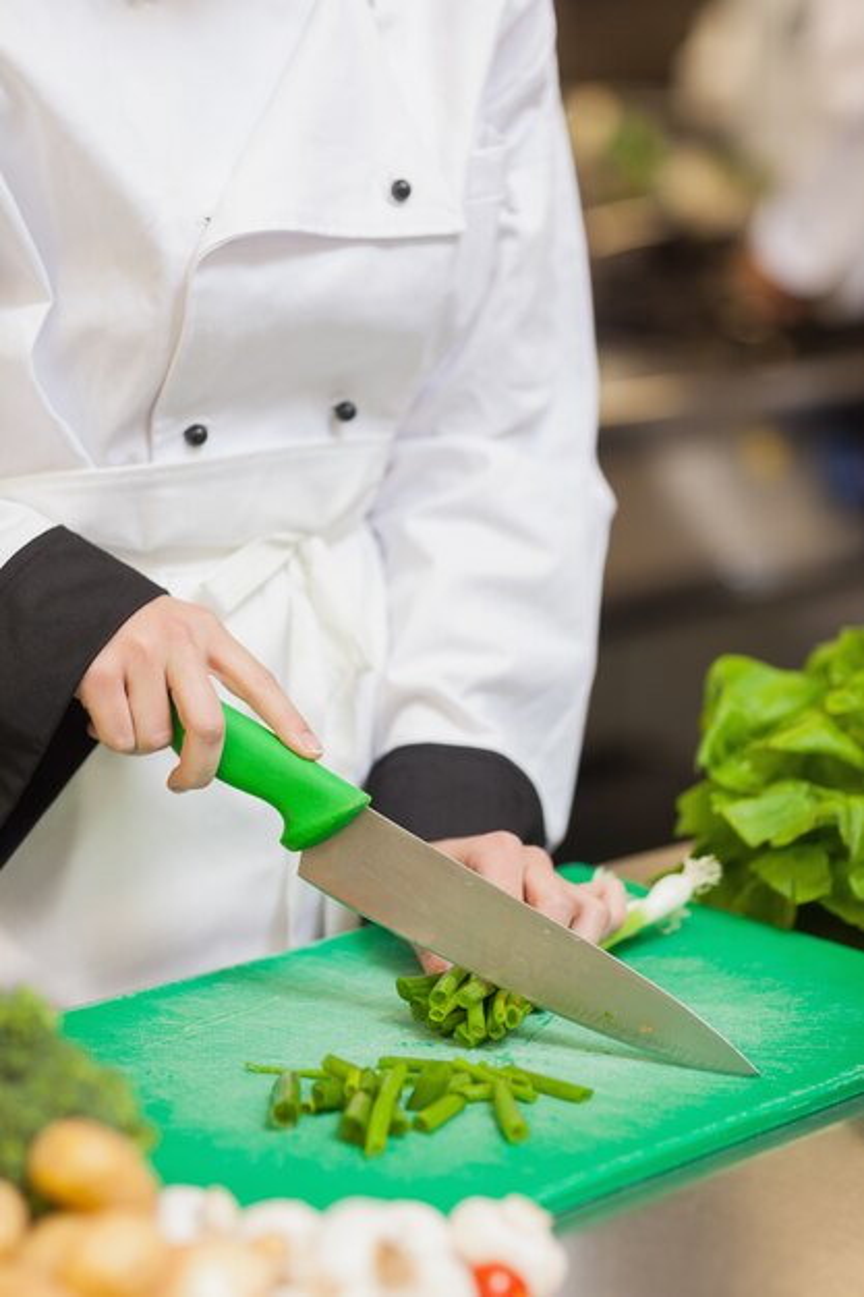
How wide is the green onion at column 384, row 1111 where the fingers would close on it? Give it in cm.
1

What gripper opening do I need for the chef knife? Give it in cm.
5

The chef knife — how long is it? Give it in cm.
37

